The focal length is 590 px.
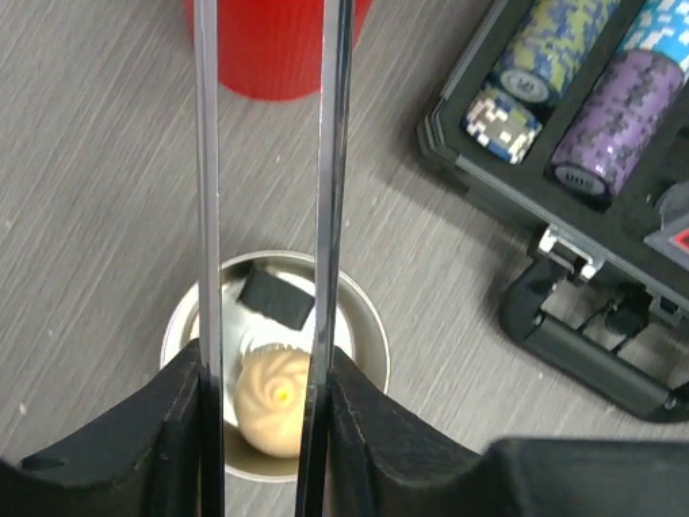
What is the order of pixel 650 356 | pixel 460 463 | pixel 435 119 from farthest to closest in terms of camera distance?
pixel 650 356, pixel 435 119, pixel 460 463

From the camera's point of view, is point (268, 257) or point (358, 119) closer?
point (268, 257)

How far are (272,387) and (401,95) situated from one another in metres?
0.196

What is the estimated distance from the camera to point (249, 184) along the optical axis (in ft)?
1.163

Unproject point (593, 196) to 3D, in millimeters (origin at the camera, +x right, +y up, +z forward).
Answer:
(135, 33, 342)

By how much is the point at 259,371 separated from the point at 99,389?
0.341 ft

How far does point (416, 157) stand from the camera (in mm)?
372

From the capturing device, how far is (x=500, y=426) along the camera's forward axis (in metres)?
0.372

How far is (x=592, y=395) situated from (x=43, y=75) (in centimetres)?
39.2

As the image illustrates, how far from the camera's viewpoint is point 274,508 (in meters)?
0.347

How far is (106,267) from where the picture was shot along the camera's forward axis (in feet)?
1.108

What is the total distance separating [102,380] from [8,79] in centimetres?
19.1

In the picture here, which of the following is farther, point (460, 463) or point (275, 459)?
point (275, 459)

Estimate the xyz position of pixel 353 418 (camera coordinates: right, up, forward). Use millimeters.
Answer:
(1, -25, 93)

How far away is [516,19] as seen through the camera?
33.3 centimetres

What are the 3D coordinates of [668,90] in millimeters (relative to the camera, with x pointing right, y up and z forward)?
(164, 86, 324)

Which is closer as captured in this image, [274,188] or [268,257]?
[268,257]

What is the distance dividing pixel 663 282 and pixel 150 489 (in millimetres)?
334

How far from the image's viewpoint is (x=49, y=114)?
0.337 m

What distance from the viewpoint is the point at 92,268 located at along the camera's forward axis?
0.336 meters

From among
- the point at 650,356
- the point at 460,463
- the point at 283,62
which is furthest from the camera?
the point at 650,356

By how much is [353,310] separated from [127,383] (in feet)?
0.470

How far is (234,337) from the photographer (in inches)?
13.39
